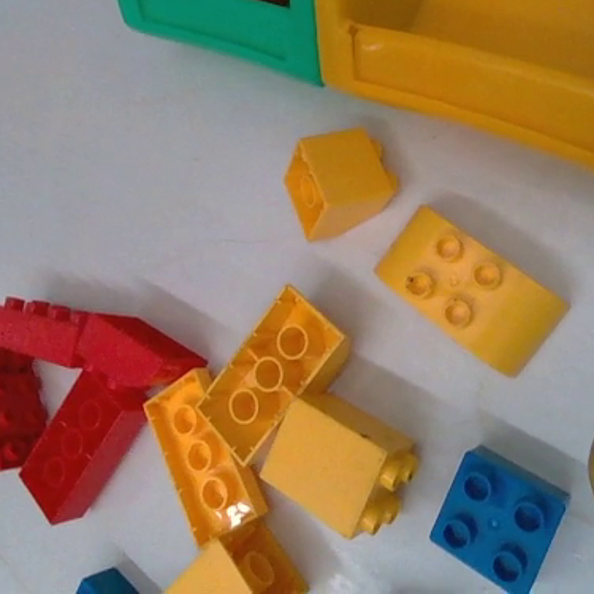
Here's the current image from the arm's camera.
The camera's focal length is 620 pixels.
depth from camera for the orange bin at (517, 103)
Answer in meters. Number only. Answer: 0.194
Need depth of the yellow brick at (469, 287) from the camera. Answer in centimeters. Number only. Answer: 21.0
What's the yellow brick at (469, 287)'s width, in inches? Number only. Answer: 1.2
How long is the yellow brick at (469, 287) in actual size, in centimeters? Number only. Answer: 6.0
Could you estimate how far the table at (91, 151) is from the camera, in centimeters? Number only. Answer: 34.4
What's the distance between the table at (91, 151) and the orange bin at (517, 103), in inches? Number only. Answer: 9.1
